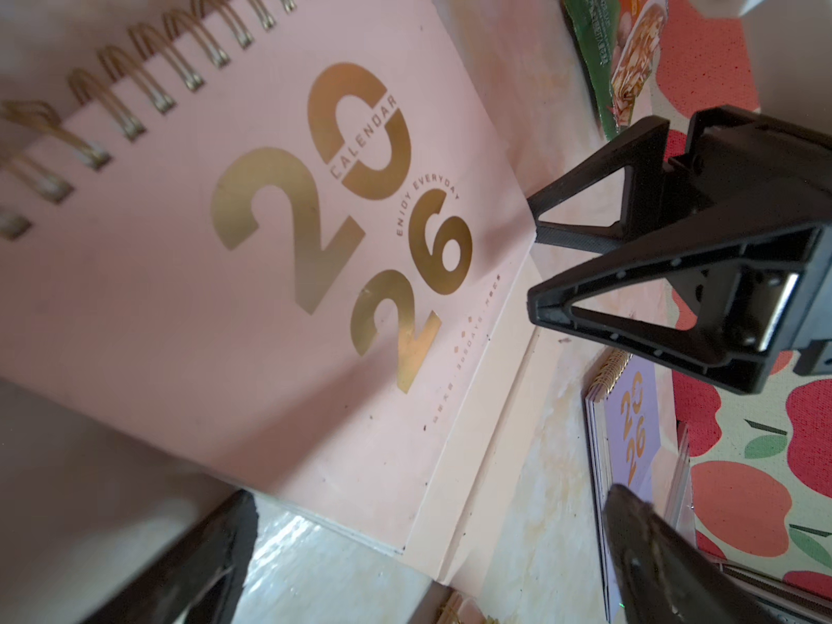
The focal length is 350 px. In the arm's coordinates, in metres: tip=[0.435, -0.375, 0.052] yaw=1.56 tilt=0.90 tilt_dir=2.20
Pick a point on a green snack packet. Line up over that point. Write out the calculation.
Green snack packet: at (617, 60)
Spot straight below the gripper: (369, 473)
Gap right in the image ~ 0.212 m
Gap up in the image ~ 0.222 m
Image right, in the arm's axes = (cos(yaw), sin(yaw)) = (cos(1.56), sin(1.56)) = (0.011, 1.000)
Image up, in the arm's axes = (-sin(yaw), cos(yaw)) = (-1.000, 0.011)
Move = gap right * image right + gap up * image up = 0.212 * (0.011, 1.000) + 0.222 * (-1.000, 0.011) = (-0.220, 0.214) m
New position = tip + move = (0.435, -0.375) + (-0.220, 0.214) = (0.215, -0.161) m
Distance to move = sqrt((-0.220)**2 + 0.214**2) = 0.307 m
Already lined up (within 0.02 m)? 0.307 >= 0.02, so no
